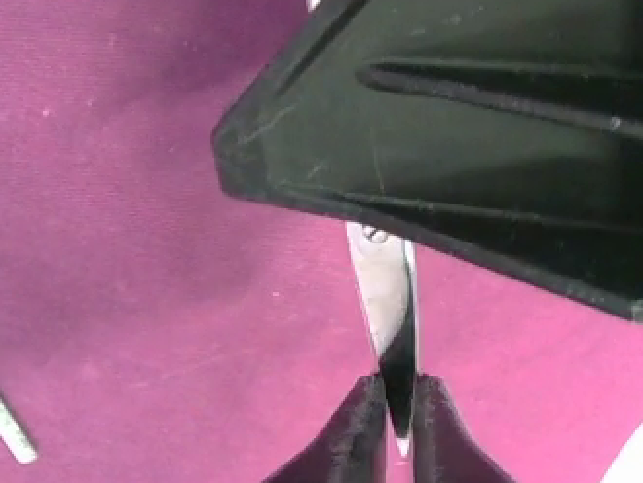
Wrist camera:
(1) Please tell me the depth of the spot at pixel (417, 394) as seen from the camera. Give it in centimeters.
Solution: 12.9
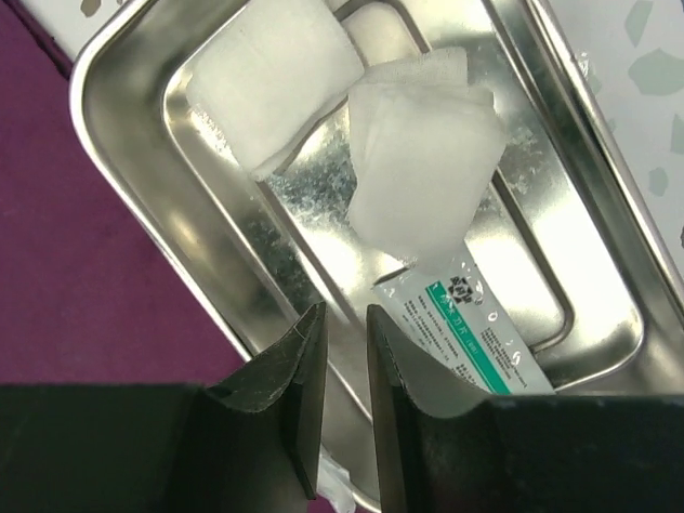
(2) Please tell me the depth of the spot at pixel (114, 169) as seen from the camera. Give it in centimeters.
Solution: 16.8
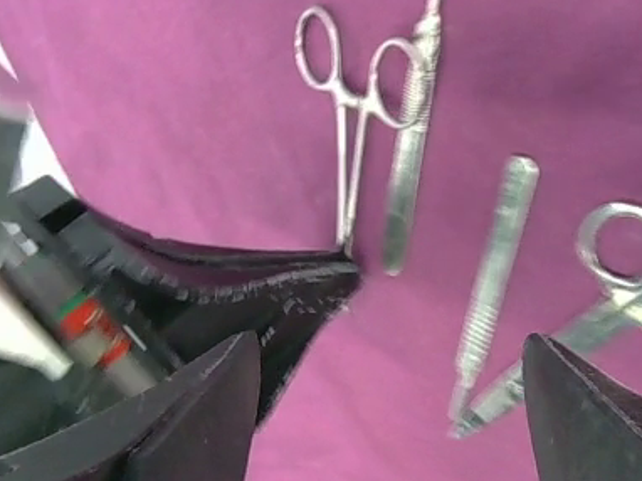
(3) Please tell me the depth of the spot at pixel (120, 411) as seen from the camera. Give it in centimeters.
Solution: 10.0
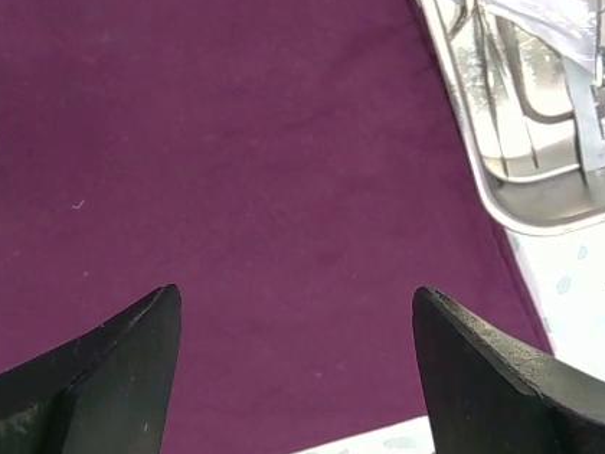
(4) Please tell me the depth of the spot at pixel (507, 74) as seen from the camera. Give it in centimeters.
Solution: 25.7
